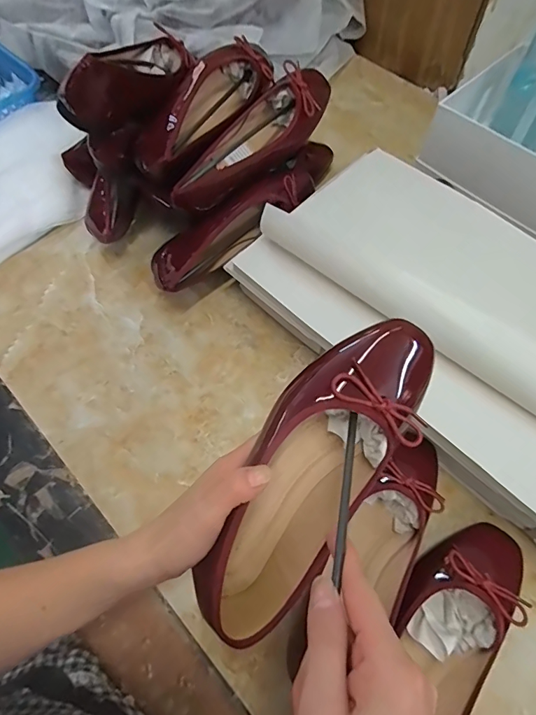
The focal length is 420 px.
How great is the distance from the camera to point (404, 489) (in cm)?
37.9

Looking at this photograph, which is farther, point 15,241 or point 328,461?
point 15,241

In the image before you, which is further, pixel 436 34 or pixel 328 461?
pixel 436 34

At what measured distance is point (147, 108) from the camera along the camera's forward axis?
472mm

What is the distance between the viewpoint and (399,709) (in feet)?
0.583

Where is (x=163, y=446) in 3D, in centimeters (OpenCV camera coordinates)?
(-11.2, 9.4, 44.7)

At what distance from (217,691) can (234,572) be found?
13.6cm

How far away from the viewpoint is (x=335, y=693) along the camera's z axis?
0.185m

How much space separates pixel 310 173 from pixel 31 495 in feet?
1.740

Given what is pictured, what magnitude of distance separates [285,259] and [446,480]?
296 mm

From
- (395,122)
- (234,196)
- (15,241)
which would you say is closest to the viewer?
(234,196)

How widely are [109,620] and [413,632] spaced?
0.273 meters

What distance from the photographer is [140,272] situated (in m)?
0.547

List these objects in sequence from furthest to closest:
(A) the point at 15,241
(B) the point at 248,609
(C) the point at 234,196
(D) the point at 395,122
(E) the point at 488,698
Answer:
(D) the point at 395,122 > (A) the point at 15,241 > (C) the point at 234,196 > (E) the point at 488,698 > (B) the point at 248,609

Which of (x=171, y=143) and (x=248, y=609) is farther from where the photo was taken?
(x=171, y=143)

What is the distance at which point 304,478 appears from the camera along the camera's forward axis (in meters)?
0.315

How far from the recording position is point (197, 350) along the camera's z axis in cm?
49.9

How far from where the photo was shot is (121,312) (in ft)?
1.707

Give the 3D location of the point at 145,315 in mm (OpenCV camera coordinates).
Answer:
(-154, -53, 525)

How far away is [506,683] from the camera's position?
0.361m

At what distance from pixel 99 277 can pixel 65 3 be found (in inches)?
21.95

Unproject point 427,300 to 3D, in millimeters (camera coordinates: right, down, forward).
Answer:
(191, -68, 500)

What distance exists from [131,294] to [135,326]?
0.048m
